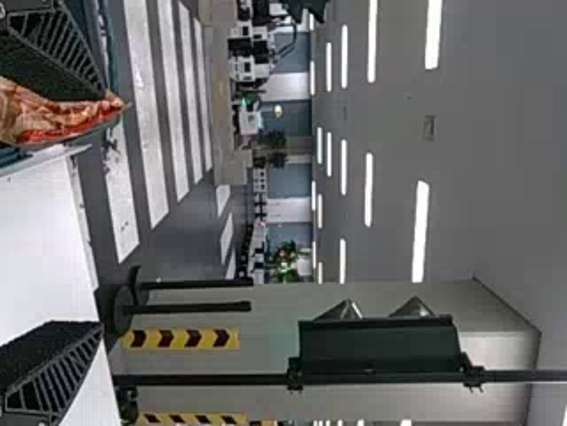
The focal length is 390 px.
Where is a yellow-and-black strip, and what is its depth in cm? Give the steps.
Pixel: (153, 339)
Opposite edges: (123, 339), (238, 339)
Apparent size = 238 − 123 = 115 px
True size ≈ 78.2 cm
Distance from the camera = focal length × true size ÷ apparent size = 390 × 78.2 ÷ 115 = 265.2 cm
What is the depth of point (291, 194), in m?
11.66
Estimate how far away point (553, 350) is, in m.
2.27
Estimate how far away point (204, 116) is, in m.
5.94
